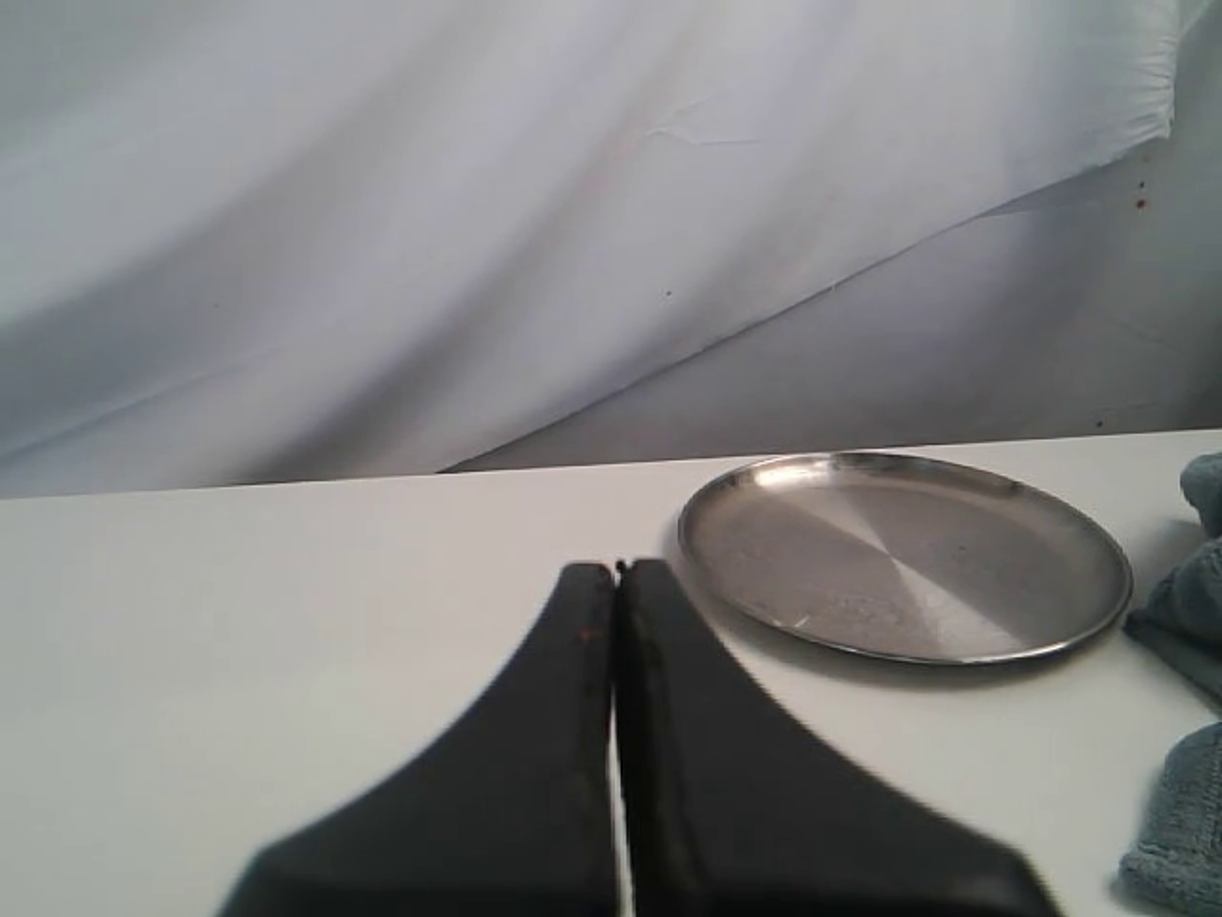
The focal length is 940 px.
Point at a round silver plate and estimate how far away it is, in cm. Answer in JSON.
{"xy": [898, 556], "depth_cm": 44.4}
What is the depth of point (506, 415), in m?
0.733
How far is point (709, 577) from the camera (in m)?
0.423
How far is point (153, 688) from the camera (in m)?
0.379
